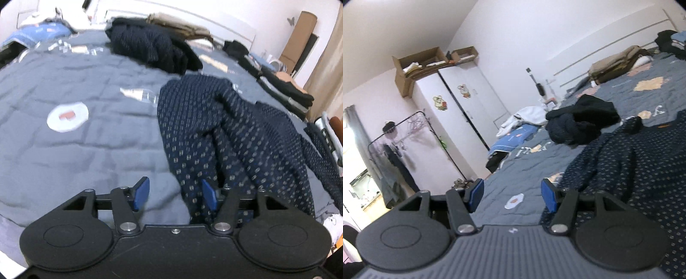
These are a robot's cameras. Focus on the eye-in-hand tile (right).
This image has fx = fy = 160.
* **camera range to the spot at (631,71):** 96 centimetres
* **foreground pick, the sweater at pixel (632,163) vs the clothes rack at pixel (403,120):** the sweater
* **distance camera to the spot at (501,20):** 176 centimetres
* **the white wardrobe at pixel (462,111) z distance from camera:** 216 centimetres
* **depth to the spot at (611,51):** 121 centimetres
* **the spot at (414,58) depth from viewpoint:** 173 centimetres
